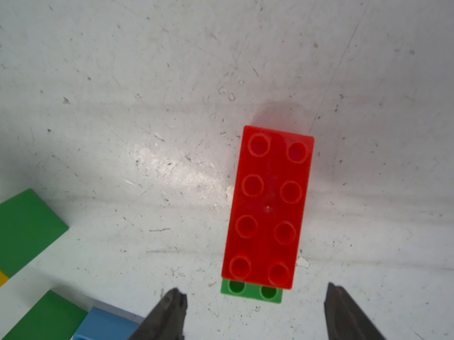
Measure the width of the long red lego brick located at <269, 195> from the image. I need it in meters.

Maybe 0.030 m.

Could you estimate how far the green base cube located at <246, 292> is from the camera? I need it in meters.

Looks like 0.116 m.

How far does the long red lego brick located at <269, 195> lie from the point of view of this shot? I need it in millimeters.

It's roughly 103 mm from the lens.

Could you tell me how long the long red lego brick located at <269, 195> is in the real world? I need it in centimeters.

Somewhere around 6.2 cm.

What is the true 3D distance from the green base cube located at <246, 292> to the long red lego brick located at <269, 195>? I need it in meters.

roughly 0.048 m

